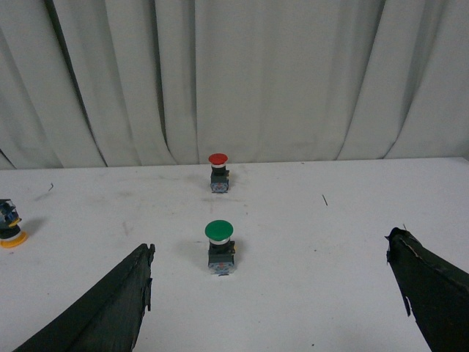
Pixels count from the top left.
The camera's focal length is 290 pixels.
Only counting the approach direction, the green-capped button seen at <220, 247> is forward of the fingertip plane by 0.222 meters.
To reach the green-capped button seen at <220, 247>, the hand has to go left.
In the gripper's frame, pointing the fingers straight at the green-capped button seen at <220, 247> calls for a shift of 0.028 meters to the left and 0.210 meters down.
